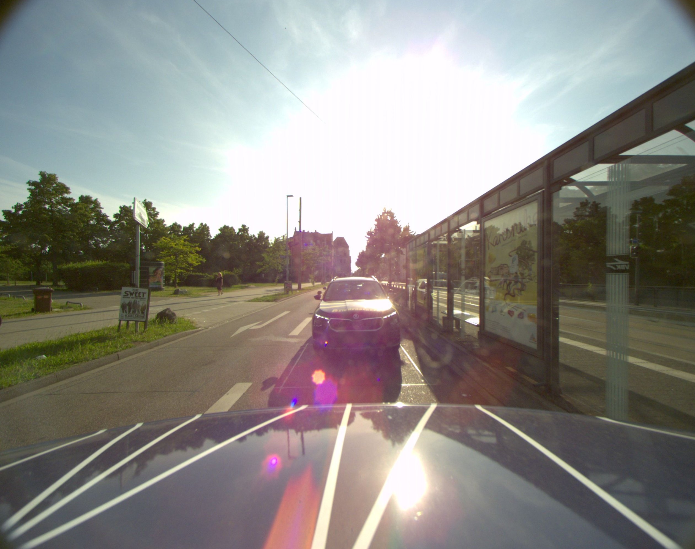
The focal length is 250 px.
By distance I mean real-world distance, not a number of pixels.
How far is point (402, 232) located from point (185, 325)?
13.1 metres

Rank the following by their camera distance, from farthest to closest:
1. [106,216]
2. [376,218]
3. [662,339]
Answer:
1. [106,216]
2. [376,218]
3. [662,339]

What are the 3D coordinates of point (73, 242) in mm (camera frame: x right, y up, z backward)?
(-34617, 4088, -32189)

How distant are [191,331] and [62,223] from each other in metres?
39.1

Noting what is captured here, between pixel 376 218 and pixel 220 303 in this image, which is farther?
pixel 376 218

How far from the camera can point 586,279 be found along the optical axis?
22.5 meters

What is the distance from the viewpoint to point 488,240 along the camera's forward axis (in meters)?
3.80

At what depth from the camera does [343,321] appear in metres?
4.35

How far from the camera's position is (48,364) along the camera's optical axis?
4.71m

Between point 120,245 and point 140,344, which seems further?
point 120,245

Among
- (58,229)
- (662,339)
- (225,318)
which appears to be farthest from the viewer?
(58,229)

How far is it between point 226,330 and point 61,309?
8704mm

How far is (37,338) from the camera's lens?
6.45 m

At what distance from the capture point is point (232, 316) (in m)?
11.0

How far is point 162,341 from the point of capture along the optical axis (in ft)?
21.1

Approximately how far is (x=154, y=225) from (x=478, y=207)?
47.3m

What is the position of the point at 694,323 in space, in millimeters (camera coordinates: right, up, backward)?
(11273, -1600, -7994)

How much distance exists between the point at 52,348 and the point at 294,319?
20.9ft

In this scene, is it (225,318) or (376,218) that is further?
(376,218)

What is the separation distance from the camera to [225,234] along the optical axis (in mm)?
52417

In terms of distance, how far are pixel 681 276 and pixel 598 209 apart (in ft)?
86.6

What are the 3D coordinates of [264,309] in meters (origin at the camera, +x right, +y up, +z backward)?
(-4.45, -1.87, -13.53)

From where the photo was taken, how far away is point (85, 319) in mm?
9057
